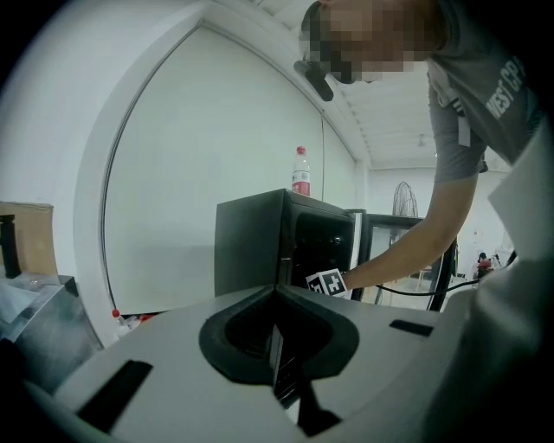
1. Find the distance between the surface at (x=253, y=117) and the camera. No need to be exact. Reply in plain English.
775mm or so.
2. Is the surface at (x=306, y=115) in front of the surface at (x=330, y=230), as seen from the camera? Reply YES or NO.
NO
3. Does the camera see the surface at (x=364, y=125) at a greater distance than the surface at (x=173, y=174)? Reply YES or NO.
YES
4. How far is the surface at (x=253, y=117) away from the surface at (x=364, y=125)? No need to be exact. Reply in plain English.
I'd say 2368mm.
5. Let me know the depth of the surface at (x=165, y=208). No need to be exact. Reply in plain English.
Roughly 493mm from the viewpoint.
